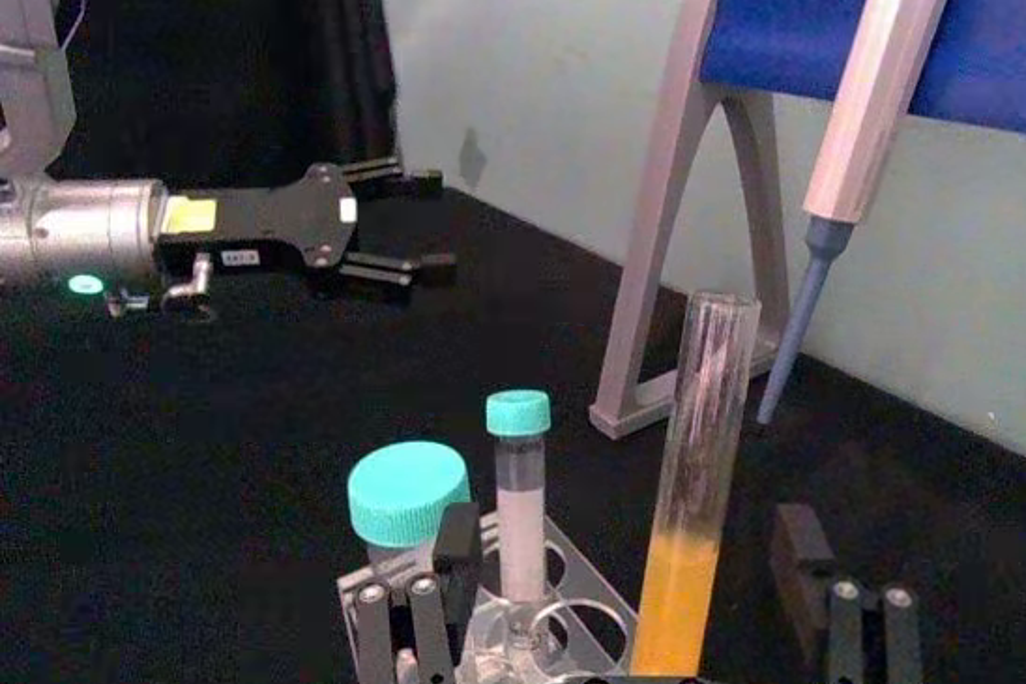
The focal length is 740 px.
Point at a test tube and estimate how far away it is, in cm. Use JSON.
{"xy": [721, 321], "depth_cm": 17.5}
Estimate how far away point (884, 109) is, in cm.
28.1
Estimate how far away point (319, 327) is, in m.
0.581
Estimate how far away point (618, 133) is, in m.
0.651
